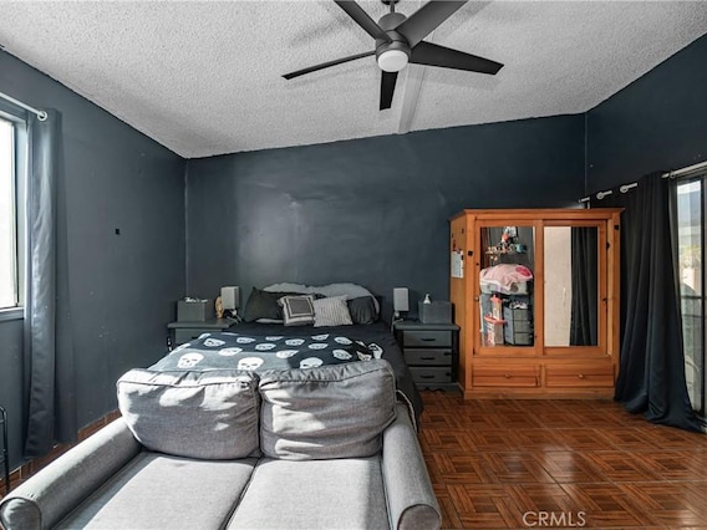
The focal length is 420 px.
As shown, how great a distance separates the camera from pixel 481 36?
8.98ft

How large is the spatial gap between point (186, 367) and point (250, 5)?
198 centimetres

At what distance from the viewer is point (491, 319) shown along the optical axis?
384 cm

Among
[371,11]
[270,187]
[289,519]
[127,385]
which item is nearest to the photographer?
[289,519]

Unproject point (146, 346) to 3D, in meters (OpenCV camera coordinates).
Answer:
(-1.88, 0.74, 3.83)

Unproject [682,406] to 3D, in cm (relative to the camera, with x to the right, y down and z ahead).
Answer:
(240, 103, 306)

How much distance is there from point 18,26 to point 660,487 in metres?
4.16

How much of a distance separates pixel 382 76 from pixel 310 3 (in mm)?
522

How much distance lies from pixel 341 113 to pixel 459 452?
9.62ft

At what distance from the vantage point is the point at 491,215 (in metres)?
3.78

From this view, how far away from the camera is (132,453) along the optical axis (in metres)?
1.74

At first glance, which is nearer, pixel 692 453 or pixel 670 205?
pixel 692 453

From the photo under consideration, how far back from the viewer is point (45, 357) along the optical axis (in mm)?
2480

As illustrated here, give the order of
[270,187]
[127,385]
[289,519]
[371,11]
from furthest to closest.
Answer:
1. [270,187]
2. [371,11]
3. [127,385]
4. [289,519]

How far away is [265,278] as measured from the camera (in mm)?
4674

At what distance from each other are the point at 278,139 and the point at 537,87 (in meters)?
2.52

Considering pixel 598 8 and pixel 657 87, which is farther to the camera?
pixel 657 87

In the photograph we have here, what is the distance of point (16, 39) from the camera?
225 cm

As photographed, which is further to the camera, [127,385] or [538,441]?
[538,441]

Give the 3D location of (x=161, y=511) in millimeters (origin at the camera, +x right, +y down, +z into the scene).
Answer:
(-628, 806, 1379)

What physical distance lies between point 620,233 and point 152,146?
440 centimetres

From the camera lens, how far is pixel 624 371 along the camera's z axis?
142 inches

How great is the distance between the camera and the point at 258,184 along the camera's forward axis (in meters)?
4.69
